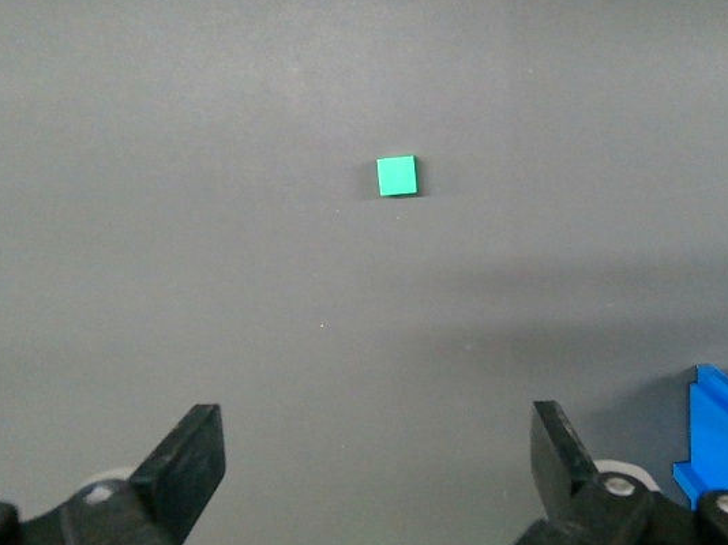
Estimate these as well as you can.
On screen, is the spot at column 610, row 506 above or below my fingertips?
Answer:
below
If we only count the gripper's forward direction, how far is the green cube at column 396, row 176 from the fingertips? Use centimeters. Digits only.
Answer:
36.3
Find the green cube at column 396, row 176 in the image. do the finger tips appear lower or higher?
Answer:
lower
